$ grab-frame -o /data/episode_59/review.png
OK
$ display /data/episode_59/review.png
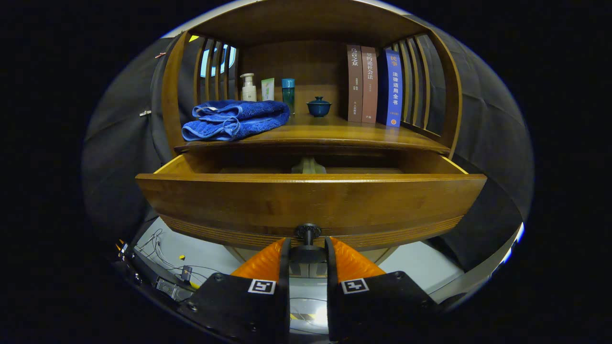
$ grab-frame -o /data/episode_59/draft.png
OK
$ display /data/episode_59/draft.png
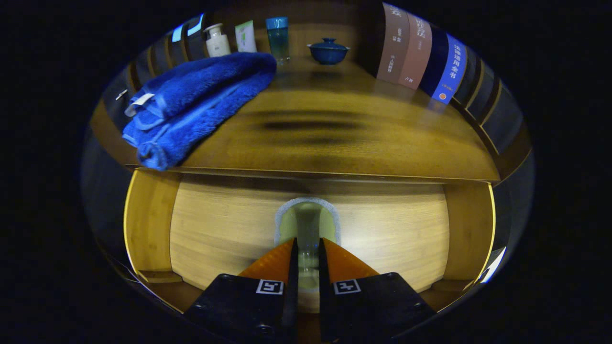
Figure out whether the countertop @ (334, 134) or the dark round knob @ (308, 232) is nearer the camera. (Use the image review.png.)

dark round knob

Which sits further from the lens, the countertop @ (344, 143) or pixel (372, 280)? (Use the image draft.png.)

countertop @ (344, 143)

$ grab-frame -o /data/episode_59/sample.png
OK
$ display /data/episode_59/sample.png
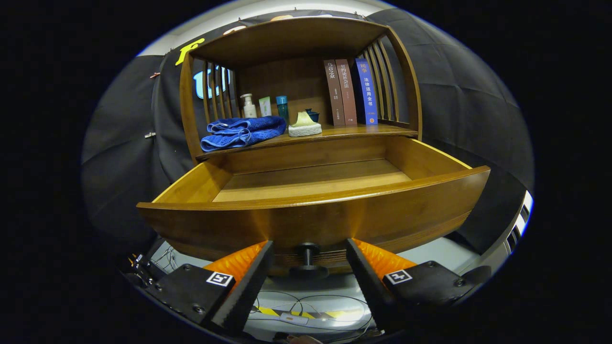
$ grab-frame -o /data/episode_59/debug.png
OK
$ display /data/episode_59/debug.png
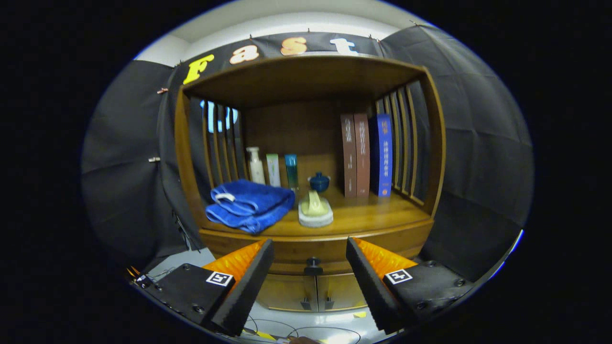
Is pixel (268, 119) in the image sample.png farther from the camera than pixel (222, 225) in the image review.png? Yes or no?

Yes

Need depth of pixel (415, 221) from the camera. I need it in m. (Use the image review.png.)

0.148

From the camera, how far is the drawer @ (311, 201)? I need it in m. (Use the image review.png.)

0.130

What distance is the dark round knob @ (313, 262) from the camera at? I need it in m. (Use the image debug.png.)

0.258

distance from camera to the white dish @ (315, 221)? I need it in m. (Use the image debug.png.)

0.295

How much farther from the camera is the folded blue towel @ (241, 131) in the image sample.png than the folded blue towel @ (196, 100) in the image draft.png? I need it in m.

0.216

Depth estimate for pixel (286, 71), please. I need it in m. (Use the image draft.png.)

0.178

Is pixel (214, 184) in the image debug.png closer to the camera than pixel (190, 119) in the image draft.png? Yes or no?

No

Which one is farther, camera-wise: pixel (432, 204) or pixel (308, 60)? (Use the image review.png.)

pixel (308, 60)

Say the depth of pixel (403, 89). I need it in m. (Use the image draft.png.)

0.162

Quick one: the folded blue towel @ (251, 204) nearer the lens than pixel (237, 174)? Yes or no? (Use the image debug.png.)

Yes

